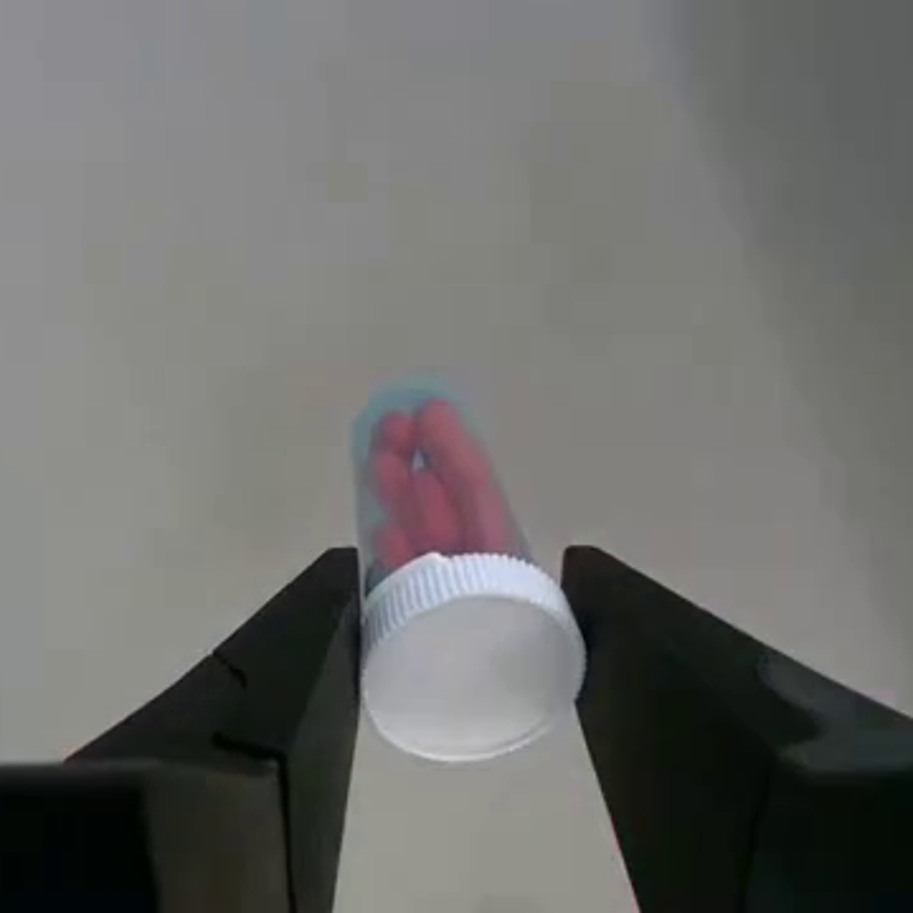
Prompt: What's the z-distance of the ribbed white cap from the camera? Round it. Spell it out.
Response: Nine centimetres.

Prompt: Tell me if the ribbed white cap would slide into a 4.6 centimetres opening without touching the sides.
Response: Yes.

